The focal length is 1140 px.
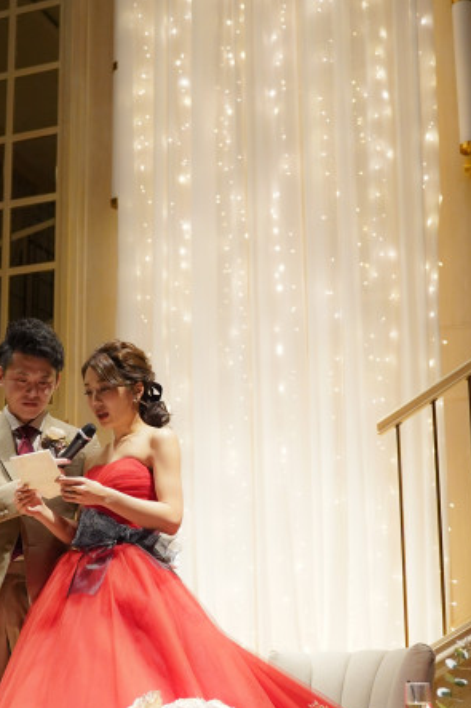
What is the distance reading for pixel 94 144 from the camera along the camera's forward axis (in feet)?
19.3

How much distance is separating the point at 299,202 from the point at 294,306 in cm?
45

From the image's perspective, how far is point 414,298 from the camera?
15.3 feet

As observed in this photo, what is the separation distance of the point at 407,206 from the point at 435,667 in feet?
6.29

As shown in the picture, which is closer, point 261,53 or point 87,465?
point 87,465

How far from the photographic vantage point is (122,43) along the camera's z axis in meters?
5.33

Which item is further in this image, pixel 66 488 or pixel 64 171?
pixel 64 171

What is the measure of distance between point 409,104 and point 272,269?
2.89 feet

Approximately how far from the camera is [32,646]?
8.61ft

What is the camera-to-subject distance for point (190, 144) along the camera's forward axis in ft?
16.9

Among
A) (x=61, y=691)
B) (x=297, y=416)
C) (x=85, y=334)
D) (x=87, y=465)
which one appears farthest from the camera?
(x=85, y=334)

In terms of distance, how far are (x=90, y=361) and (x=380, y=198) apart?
2136 millimetres

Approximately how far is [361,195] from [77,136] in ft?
5.75

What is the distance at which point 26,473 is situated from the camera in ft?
8.75

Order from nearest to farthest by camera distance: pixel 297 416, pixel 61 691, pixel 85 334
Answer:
pixel 61 691 < pixel 297 416 < pixel 85 334

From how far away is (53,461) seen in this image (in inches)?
105

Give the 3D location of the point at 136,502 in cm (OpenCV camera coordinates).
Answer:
(-25, 37, 281)

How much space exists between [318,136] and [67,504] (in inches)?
98.2

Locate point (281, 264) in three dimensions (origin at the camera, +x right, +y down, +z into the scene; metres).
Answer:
(0.20, -0.38, 4.87)

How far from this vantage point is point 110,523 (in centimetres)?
284

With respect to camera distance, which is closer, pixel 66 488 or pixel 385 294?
pixel 66 488

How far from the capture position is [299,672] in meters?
3.70

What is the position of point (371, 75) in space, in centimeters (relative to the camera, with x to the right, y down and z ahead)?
(57, -117, 492)
